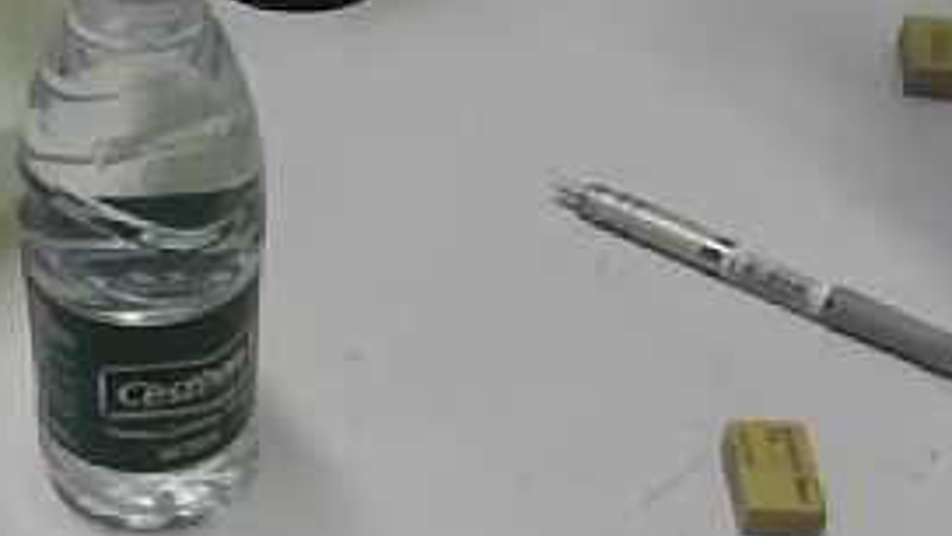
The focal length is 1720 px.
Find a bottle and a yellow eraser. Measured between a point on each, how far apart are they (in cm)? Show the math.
Bottle: at (138, 155), depth: about 36.9 cm
Yellow eraser: at (775, 488), depth: about 46.1 cm
Offset across the image: about 18.0 cm
Depth offset = 46.1 - 36.9 = 9.2 cm
Straight-line distance = sqrt(offset across the image^2 + depth offset^2) = sqrt(18.0^2 + 9.2^2) = 20.2 cm
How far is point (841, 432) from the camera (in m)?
0.489
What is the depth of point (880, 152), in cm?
57.7
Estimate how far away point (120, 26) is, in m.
0.355
